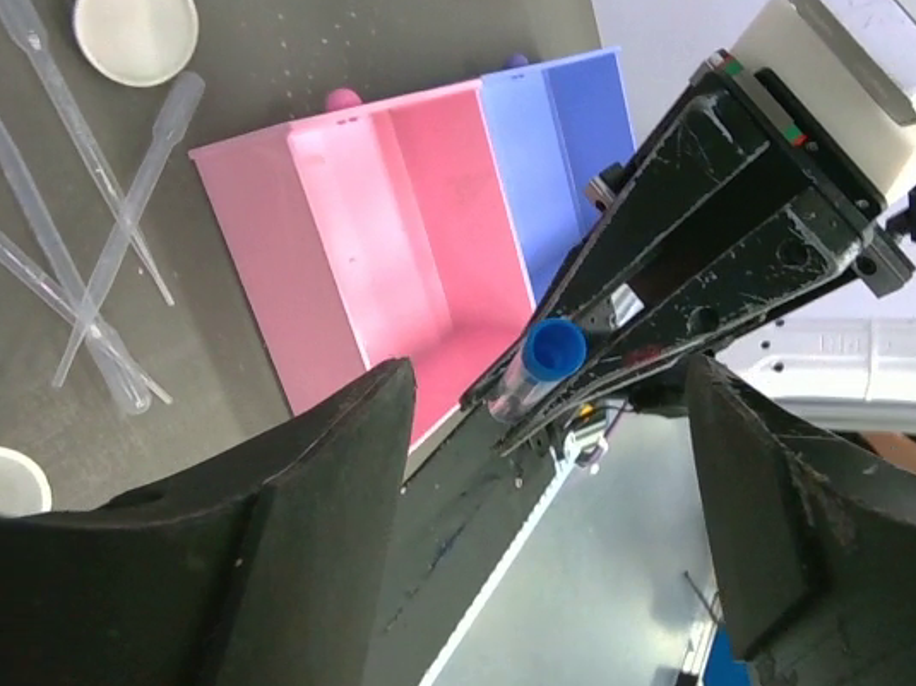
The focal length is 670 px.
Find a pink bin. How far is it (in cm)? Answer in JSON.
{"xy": [365, 221], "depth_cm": 40.9}
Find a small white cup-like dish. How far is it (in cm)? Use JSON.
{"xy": [136, 21], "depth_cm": 28.7}
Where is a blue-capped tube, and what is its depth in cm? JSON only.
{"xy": [552, 354], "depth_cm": 14.9}
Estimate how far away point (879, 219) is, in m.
0.178
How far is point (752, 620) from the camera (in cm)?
9.8
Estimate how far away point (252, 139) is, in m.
0.292
